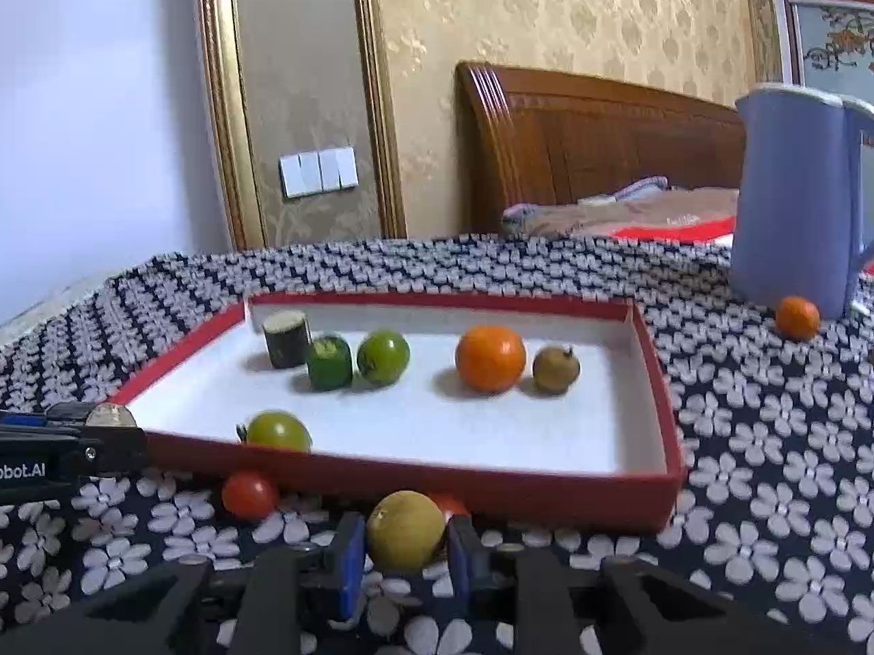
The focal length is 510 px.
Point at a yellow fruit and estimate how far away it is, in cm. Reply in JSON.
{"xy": [406, 531], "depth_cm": 13.5}
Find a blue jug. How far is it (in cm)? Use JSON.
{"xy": [802, 201], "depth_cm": 34.9}
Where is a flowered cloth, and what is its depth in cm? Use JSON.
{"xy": [796, 513], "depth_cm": 19.0}
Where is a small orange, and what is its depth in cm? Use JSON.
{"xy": [796, 317], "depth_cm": 33.6}
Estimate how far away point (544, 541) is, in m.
0.21
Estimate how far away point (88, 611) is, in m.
0.06
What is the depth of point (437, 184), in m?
1.23
